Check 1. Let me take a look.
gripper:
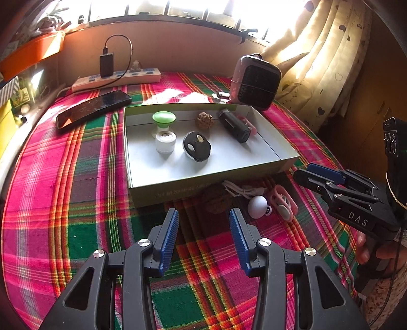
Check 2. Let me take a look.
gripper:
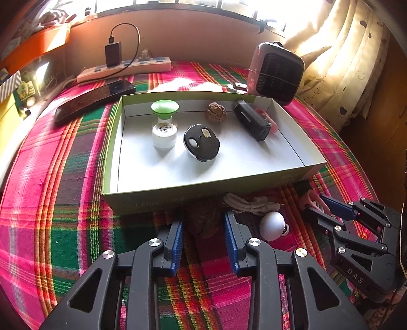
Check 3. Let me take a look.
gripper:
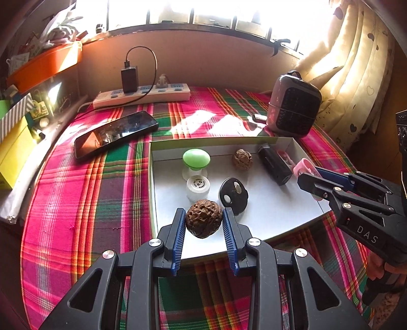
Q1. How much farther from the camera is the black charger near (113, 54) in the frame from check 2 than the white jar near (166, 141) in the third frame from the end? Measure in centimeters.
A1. 7

